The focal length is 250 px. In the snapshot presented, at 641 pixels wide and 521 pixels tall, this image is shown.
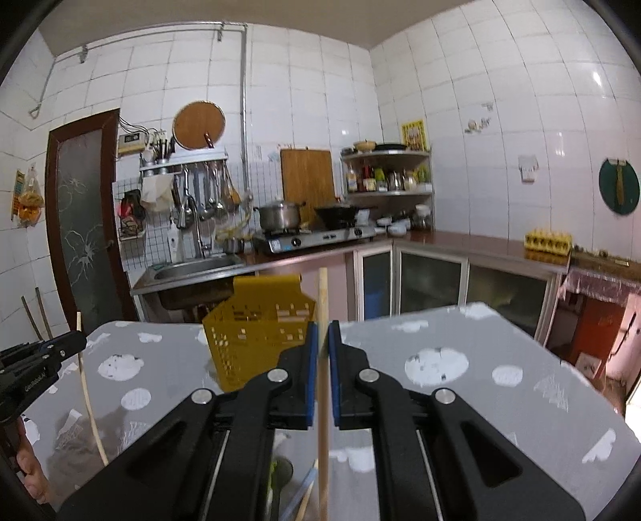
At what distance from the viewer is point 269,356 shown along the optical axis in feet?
1.000

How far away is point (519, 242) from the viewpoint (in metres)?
1.201

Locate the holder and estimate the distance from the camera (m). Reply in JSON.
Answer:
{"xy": [257, 337], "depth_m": 0.299}

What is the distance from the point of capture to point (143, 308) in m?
0.883

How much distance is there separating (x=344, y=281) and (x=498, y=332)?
3.712ft

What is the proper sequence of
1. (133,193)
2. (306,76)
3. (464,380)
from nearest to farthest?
(464,380), (133,193), (306,76)

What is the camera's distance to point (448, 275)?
1.268m

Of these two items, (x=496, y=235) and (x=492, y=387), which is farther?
(x=496, y=235)

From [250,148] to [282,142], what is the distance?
0.838 feet

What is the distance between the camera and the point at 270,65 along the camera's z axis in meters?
1.487

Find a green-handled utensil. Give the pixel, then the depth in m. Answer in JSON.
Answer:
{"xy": [276, 472], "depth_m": 0.188}

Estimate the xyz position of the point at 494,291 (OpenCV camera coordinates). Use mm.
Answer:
(904, 149, 1057)

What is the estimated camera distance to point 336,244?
1445 mm

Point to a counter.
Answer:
[480,244]

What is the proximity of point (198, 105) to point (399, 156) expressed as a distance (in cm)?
157.5

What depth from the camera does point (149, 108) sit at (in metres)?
1.124

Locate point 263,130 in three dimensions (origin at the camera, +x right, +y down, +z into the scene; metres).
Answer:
(-0.422, -0.971, 1.590)

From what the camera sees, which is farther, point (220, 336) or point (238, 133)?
point (238, 133)

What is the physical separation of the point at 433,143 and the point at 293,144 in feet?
3.725

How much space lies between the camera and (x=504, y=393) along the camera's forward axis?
9.74 inches
